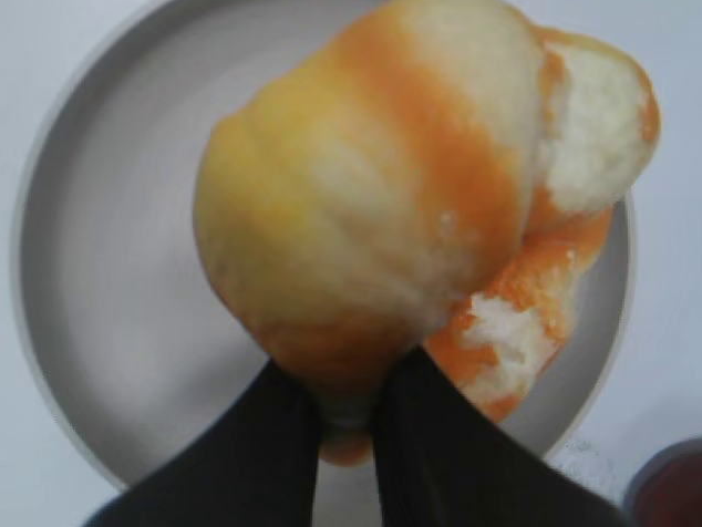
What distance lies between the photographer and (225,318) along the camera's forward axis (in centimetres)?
17.9

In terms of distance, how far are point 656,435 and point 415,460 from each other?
0.181m

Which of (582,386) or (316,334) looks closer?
(316,334)

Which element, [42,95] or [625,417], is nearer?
[42,95]

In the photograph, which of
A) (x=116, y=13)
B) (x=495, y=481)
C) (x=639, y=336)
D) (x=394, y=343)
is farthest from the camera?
(x=639, y=336)

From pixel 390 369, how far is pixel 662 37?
170 millimetres

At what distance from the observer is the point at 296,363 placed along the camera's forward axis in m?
0.087

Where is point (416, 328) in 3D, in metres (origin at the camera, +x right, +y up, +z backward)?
(0.010, -0.010, -0.086)

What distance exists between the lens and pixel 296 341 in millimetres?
82

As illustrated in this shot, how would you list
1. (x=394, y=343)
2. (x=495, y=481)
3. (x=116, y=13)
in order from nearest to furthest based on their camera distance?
1. (x=495, y=481)
2. (x=394, y=343)
3. (x=116, y=13)

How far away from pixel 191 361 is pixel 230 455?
0.379ft

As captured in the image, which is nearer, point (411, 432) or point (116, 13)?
point (411, 432)

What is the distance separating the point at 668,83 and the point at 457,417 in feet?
0.558

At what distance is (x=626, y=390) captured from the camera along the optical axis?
0.680ft

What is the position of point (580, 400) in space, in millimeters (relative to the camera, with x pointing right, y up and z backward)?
(80, -48, -193)

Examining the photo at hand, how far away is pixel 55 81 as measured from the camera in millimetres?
175

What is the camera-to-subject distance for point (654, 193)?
195 mm

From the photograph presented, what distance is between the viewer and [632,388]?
8.16 inches

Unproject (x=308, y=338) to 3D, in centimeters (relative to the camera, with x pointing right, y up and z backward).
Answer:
(-0.6, -1.1, -8.2)

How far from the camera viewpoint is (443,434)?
7.5 cm

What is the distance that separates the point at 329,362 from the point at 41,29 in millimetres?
158

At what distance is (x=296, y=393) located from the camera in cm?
8.7

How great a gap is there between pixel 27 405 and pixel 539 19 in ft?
0.715
